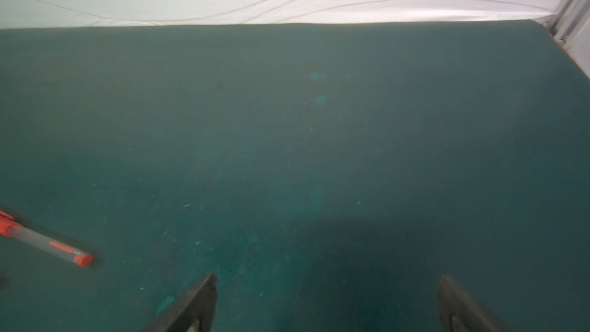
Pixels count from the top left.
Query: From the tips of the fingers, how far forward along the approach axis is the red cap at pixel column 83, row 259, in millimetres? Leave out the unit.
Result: 63
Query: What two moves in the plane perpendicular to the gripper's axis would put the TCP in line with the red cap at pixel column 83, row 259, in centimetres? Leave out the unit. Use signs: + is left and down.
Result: (+18.9, +5.6)
